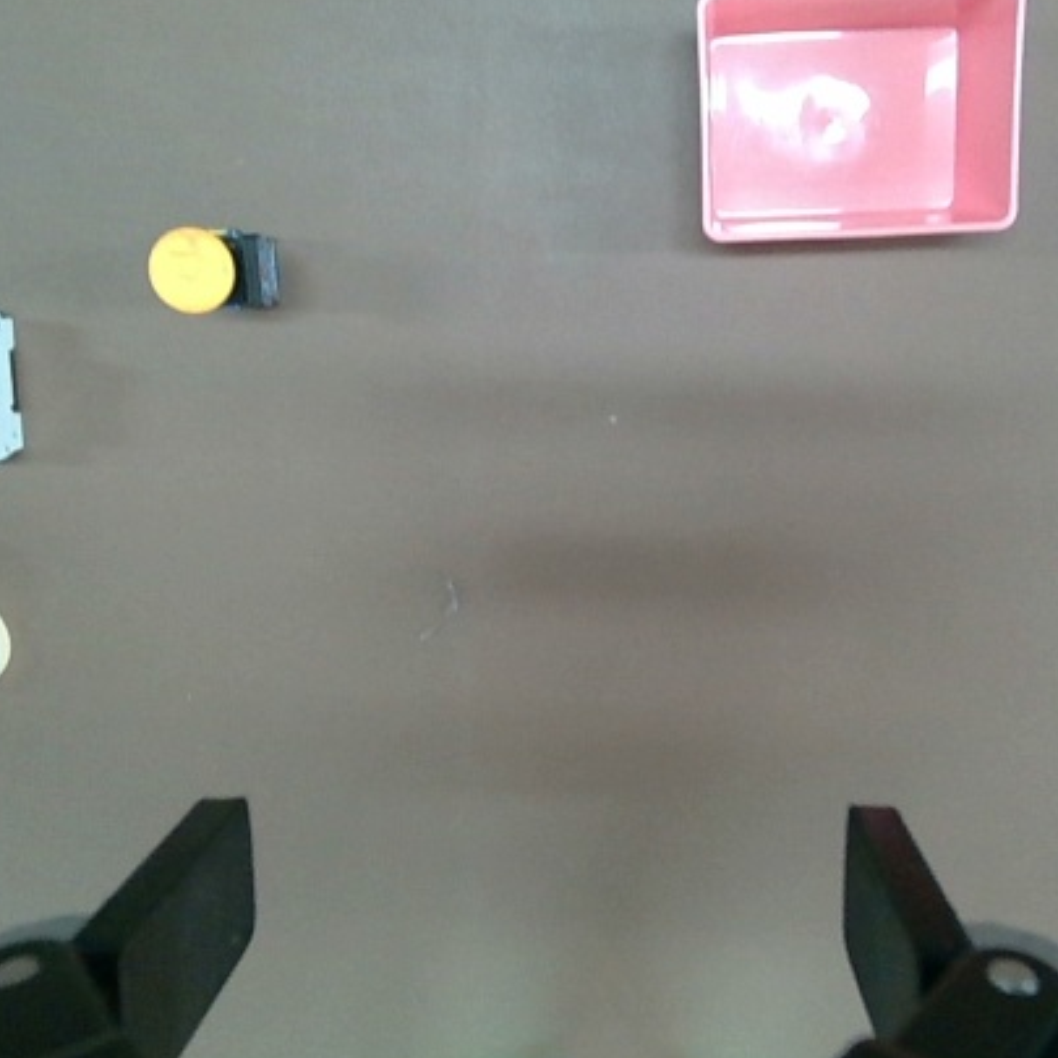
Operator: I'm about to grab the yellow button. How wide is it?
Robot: about 0.038 m
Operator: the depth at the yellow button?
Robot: about 0.464 m
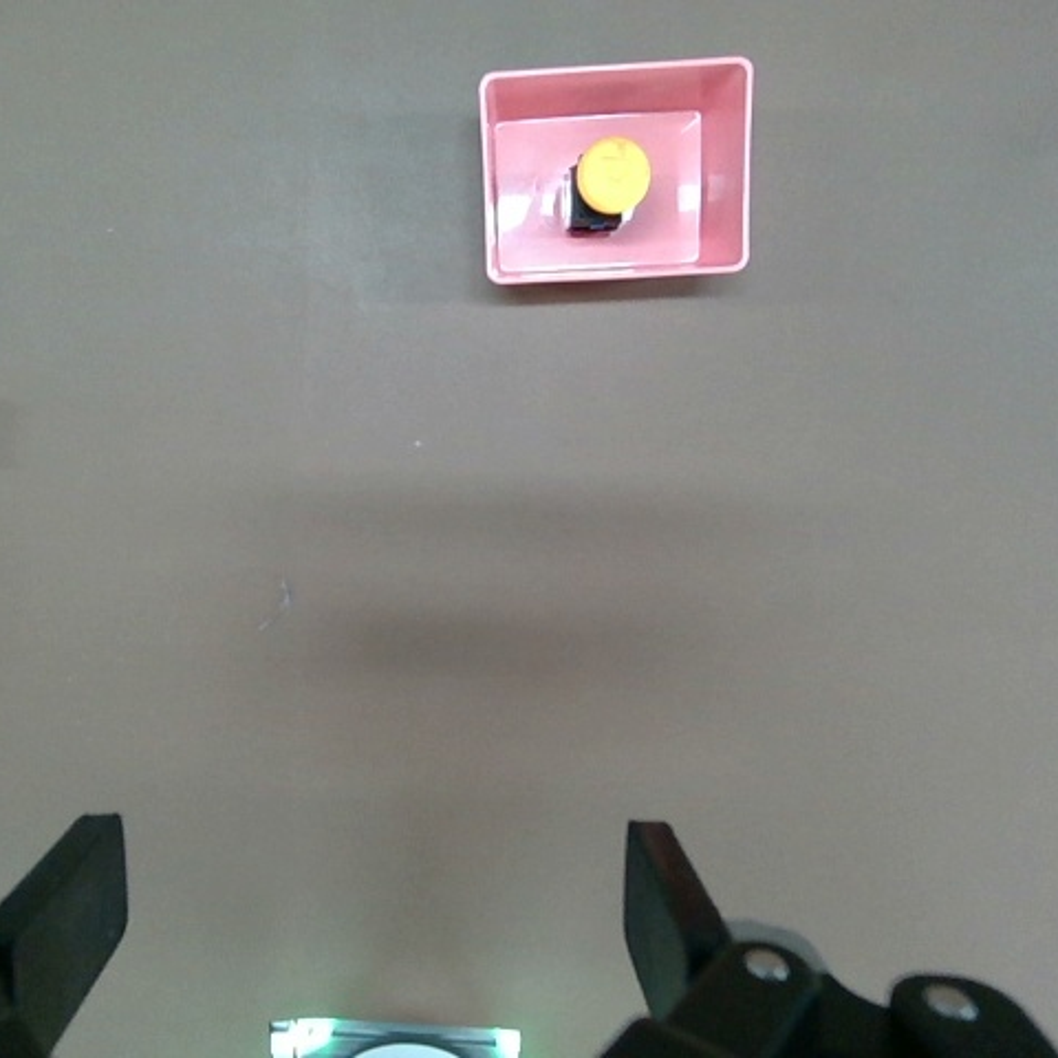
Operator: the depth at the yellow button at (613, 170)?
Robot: about 0.450 m
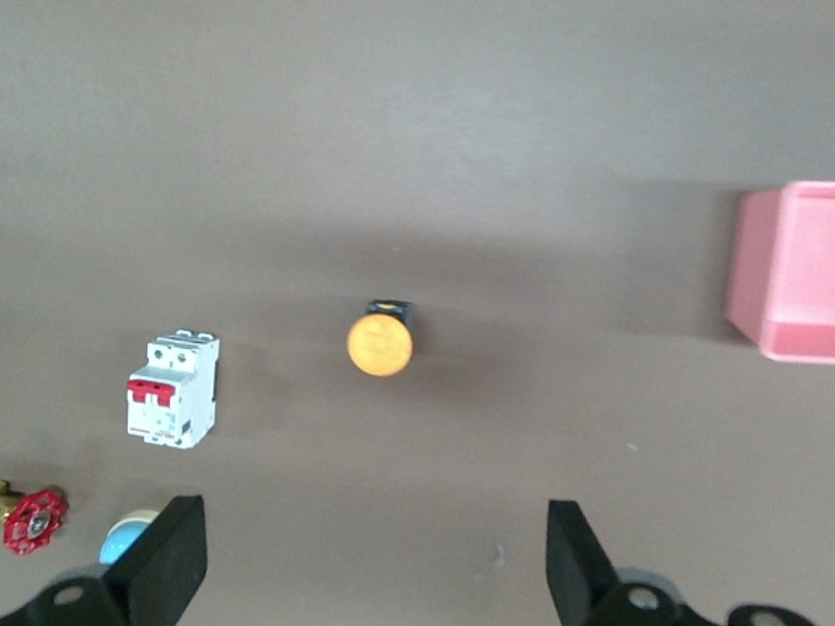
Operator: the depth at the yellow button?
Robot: about 0.366 m
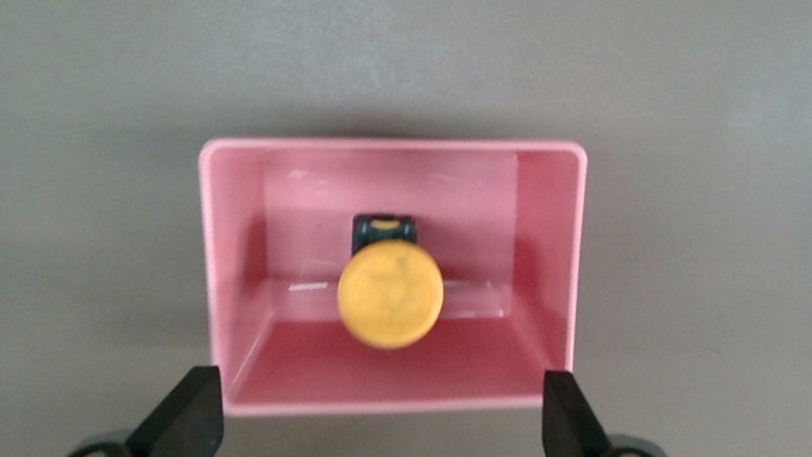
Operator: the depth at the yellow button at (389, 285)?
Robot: about 0.202 m
